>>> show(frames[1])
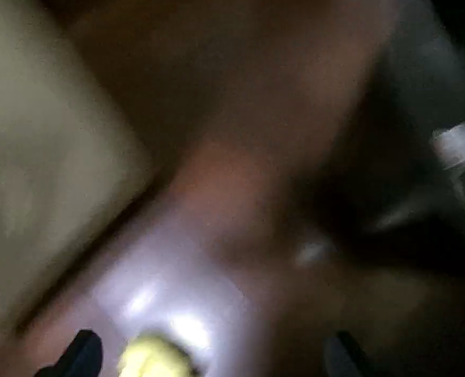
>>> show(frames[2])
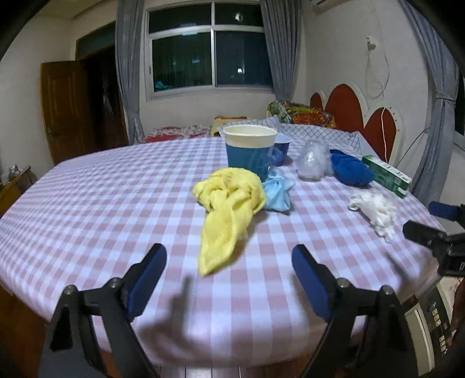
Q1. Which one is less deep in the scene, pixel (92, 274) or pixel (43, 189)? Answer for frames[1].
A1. pixel (43, 189)

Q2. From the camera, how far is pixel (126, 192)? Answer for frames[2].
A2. Its depth is about 26.0 cm.

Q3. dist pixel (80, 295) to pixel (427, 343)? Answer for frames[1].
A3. Just about 39.3 cm.

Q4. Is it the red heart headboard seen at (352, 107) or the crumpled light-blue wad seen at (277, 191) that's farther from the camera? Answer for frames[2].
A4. The red heart headboard sits farther back.

